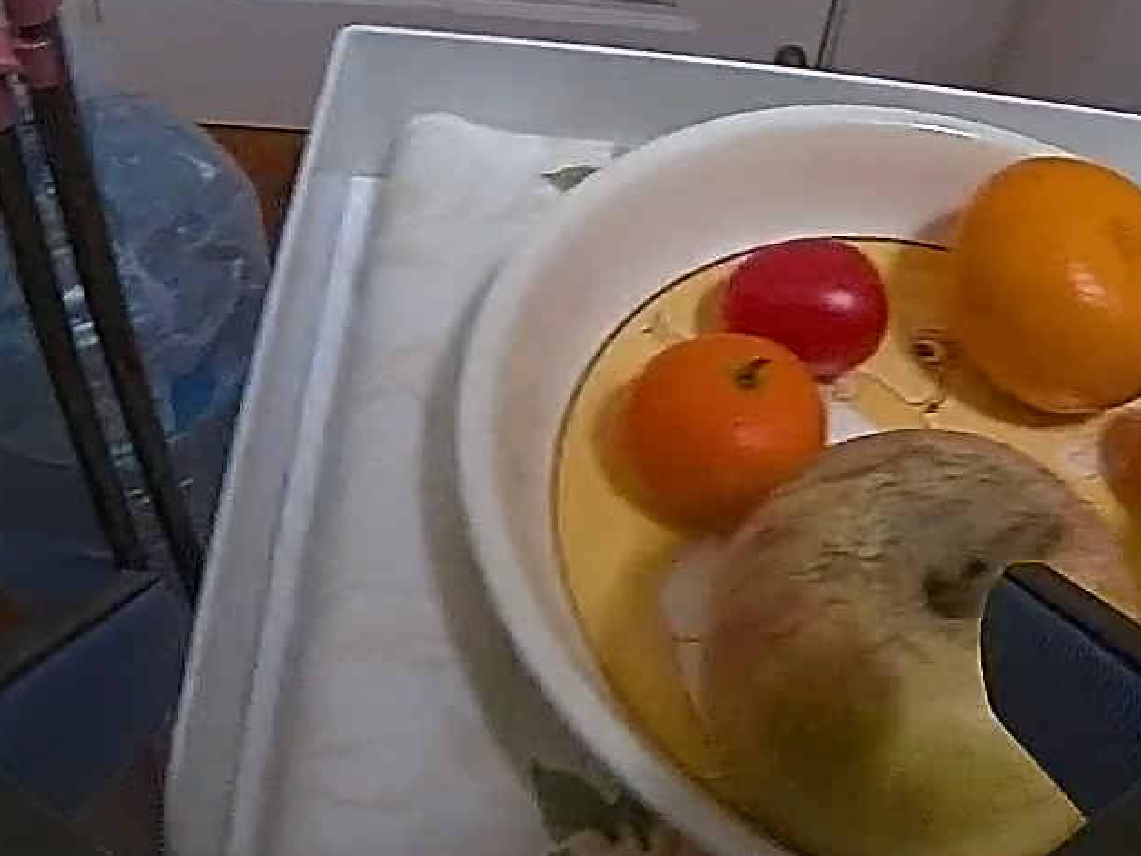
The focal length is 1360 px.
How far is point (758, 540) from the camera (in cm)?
19.9
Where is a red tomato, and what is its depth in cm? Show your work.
Position in the image: (805, 293)
Edges: (741, 262), (884, 337)
Apparent span = √((884 - 741)² + (337 - 262)²) = 161 px
Actual span ≈ 3.4 cm
Distance = focal length · actual span / apparent span = 1360 · 3.4 / 161 = 28.7 cm
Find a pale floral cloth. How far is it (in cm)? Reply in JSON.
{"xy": [433, 818], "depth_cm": 21.5}
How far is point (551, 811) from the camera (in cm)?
22.0
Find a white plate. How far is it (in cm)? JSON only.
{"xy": [725, 188], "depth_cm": 30.5}
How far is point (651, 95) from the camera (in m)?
0.321
